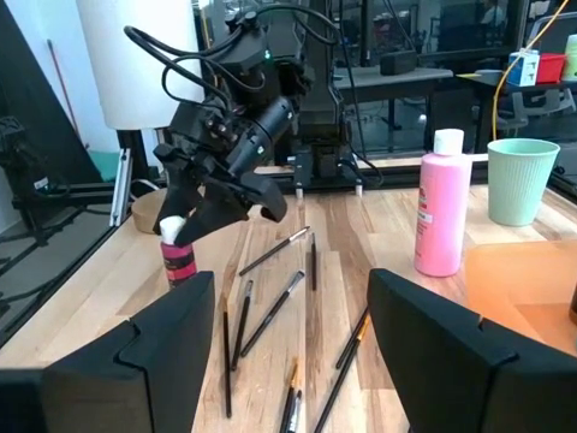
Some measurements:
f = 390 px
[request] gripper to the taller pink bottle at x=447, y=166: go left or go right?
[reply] right
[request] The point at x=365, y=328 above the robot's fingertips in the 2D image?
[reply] no
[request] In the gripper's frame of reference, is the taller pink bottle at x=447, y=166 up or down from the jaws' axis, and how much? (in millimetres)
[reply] 35 millimeters down
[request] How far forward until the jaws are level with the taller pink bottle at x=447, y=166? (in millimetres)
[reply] approx. 293 millimeters
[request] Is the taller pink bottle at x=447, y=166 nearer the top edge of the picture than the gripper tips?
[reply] yes
